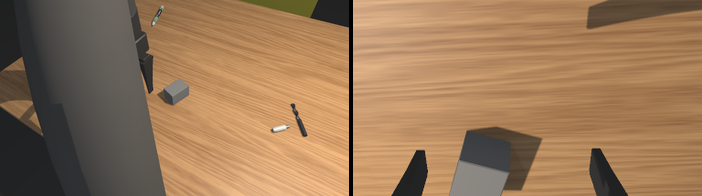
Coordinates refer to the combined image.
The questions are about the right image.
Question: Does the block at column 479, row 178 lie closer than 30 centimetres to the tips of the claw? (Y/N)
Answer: Y

